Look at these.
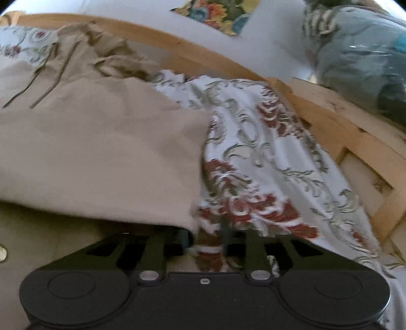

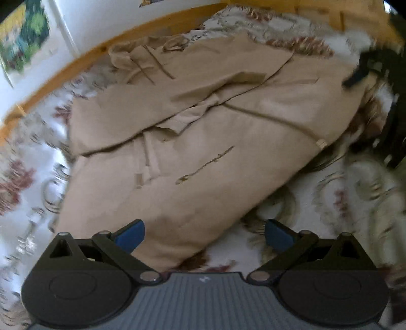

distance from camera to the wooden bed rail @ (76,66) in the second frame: 48 cm
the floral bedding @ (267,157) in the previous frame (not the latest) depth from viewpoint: 29 cm
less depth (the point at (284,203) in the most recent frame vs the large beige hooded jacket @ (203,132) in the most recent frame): the point at (284,203) in the most recent frame
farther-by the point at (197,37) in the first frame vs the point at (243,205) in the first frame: 31 cm
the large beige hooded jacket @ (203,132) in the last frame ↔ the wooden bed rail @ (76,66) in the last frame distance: 63 cm
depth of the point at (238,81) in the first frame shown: 44 cm
